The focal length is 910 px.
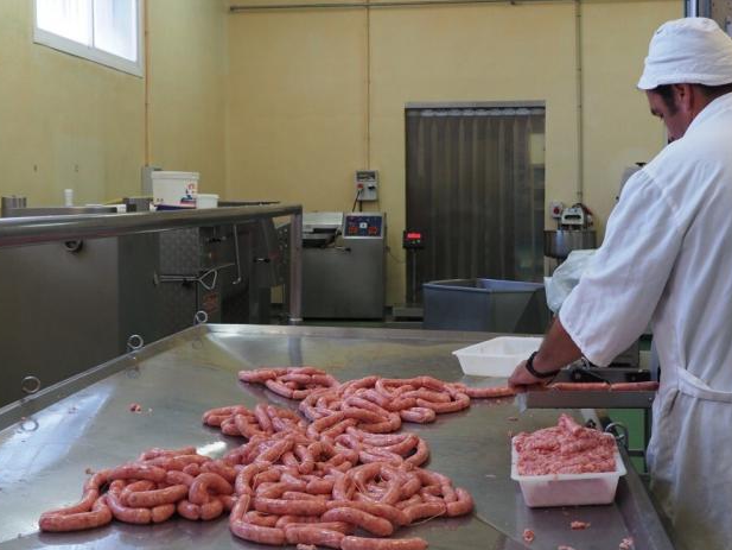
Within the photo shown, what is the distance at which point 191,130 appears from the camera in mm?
7536

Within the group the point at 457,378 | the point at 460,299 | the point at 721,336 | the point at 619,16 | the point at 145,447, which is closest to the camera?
the point at 721,336

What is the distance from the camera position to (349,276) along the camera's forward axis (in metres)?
7.55

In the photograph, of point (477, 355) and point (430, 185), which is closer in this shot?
point (477, 355)

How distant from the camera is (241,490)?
61.4 inches

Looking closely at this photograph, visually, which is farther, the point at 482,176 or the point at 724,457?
the point at 482,176

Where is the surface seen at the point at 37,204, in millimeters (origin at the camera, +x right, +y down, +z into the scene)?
(-1888, -404, 5315)

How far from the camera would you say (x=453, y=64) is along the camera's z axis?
801 cm

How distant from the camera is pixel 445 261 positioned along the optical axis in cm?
817

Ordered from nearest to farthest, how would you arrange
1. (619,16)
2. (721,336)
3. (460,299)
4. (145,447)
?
1. (721,336)
2. (145,447)
3. (460,299)
4. (619,16)

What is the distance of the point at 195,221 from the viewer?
2.36m

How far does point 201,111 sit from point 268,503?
662 centimetres

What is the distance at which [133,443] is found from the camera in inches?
75.0

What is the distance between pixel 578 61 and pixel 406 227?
6.85 feet

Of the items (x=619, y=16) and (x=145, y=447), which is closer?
(x=145, y=447)

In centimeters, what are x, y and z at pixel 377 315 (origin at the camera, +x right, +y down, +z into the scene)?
(10, 34, 761)

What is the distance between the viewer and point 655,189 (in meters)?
1.62

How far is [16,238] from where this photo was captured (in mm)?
1407

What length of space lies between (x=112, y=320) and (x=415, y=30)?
4.76 meters

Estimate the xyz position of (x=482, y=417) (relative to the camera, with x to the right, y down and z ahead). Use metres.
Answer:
(0.27, 0.33, 2.08)

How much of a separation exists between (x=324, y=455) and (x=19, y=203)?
3.68 metres

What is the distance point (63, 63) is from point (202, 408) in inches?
155

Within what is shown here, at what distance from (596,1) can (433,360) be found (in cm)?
602
